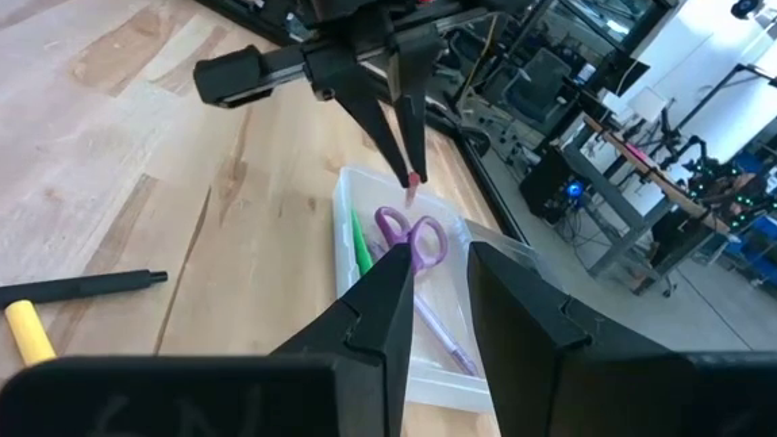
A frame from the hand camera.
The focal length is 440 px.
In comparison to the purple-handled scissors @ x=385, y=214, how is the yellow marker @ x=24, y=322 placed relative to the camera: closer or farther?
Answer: Closer
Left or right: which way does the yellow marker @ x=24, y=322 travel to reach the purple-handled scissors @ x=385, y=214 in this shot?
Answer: Right
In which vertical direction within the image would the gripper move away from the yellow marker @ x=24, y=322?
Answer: Up
